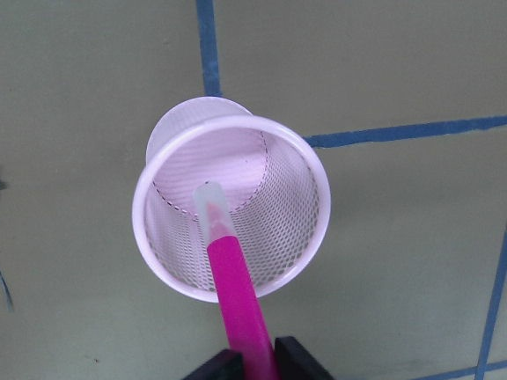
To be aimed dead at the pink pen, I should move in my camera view up.
